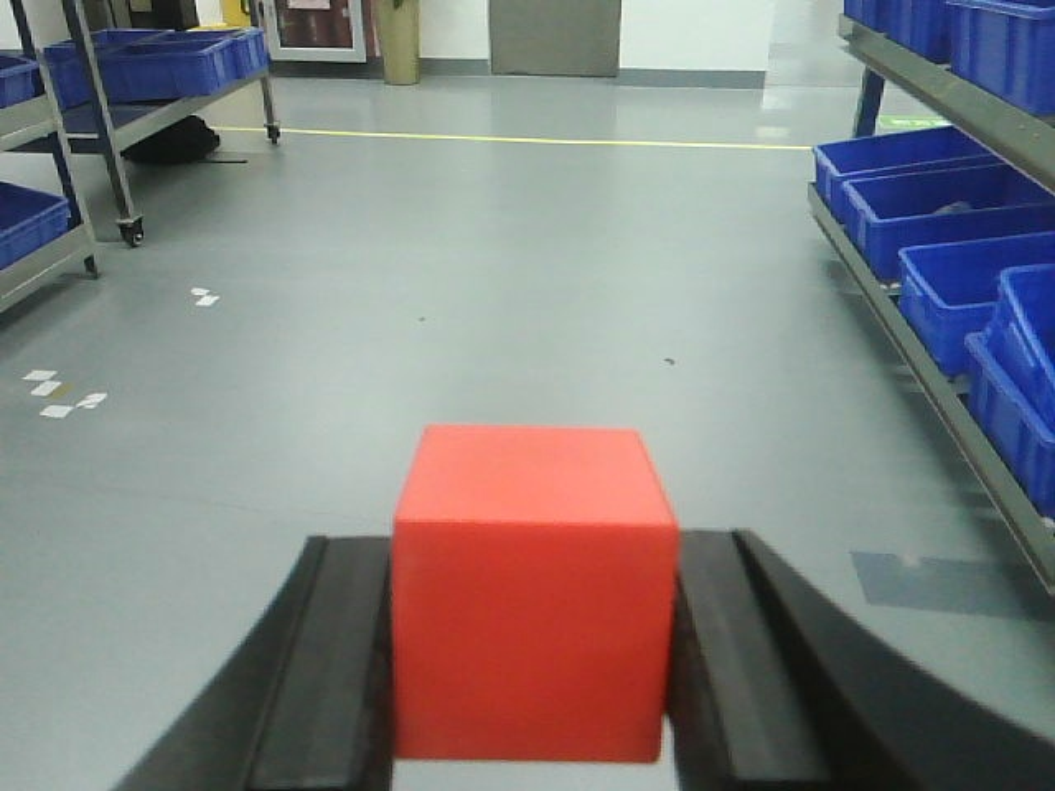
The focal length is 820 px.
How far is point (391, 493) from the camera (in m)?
1.670
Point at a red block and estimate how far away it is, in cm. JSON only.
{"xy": [536, 542], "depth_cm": 9.4}
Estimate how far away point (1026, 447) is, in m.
1.294
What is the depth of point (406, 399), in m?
1.988
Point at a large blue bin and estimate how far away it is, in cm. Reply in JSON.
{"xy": [928, 149], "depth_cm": 249.8}
